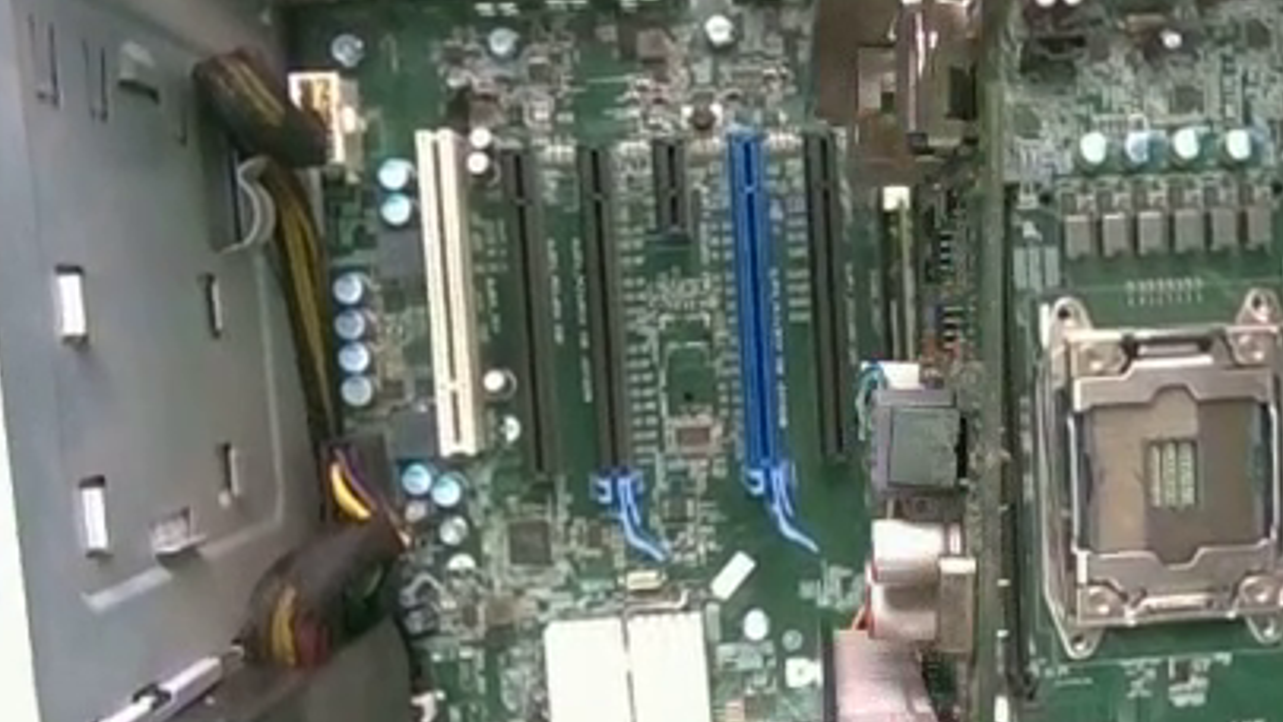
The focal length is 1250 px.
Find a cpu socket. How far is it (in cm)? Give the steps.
Position in the image: (1170, 425)
Opposite edges: (1164, 332), (1177, 620)
Apparent size = √((1177 - 1164)² + (620 - 332)²) = 288 px
Real size ≈ 8.2 cm
Distance from the camera = focal length × real size / apparent size = 1250 × 8.2 / 288 = 35.6 cm
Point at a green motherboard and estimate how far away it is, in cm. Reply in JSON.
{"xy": [1218, 134], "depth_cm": 34.7}
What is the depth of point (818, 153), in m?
0.336
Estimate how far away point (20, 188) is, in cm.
20.6
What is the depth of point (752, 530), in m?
0.348
